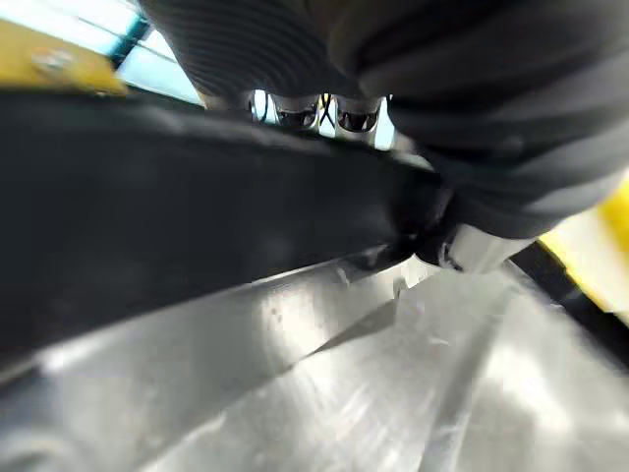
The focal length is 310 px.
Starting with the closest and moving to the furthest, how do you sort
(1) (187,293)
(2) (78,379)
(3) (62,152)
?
(3) (62,152), (1) (187,293), (2) (78,379)

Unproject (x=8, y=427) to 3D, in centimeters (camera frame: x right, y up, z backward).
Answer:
(-10.4, -5.8, -10.1)

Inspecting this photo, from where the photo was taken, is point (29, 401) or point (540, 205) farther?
point (29, 401)

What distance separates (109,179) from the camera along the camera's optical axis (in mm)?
57

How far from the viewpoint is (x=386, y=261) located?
132mm

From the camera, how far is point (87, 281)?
67mm

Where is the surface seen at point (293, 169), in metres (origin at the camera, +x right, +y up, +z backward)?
(-0.007, 0.021, -0.078)

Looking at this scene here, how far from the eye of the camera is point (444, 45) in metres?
0.047

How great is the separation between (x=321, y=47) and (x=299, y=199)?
36 mm

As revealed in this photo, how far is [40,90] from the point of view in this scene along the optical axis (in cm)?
4.6

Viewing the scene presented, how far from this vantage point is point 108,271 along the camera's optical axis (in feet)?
0.224

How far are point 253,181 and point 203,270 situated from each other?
2.8 centimetres

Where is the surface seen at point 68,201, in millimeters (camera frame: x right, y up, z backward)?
(-45, 9, -55)

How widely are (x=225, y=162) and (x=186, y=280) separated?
0.034 m

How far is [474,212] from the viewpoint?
89mm

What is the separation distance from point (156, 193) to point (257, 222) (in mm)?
26

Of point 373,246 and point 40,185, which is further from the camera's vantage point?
point 373,246

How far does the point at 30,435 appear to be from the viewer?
104 millimetres

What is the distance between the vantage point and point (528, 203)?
0.071 metres

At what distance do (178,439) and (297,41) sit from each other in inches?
6.15

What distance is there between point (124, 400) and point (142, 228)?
3.90 inches

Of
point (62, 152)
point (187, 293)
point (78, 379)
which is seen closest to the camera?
point (62, 152)

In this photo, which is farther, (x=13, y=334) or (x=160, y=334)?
(x=160, y=334)
